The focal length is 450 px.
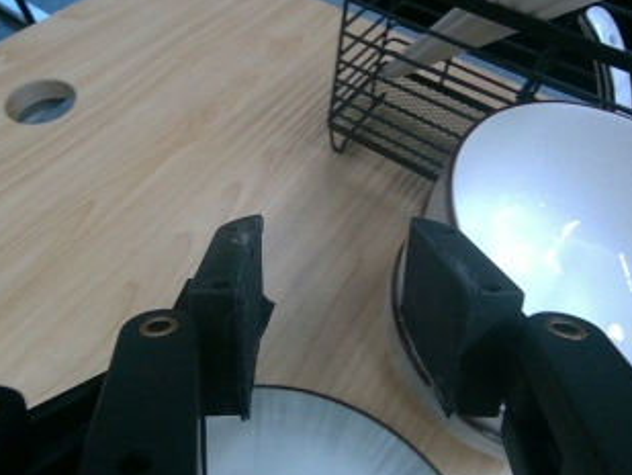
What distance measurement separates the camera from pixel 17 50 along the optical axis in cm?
34.7

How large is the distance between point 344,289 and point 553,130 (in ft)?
0.42

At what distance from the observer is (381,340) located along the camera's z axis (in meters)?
0.24

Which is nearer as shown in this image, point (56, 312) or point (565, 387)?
point (565, 387)

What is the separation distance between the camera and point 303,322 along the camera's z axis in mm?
240

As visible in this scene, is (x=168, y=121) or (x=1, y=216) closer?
(x=1, y=216)

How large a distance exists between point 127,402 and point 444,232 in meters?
0.07

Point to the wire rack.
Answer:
(516, 87)

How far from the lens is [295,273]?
0.841ft

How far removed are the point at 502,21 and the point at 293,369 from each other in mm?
183

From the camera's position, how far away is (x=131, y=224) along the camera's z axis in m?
0.26

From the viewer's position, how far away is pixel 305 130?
1.054 feet

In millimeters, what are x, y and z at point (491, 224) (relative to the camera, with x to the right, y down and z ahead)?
(69, -5, 177)

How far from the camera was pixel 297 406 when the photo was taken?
0.598 ft

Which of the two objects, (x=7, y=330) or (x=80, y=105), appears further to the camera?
(x=80, y=105)

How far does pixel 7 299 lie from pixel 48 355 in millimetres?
43

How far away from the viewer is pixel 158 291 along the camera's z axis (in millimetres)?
242

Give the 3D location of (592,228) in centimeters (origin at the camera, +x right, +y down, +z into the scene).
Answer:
(11.0, -0.4, 18.2)
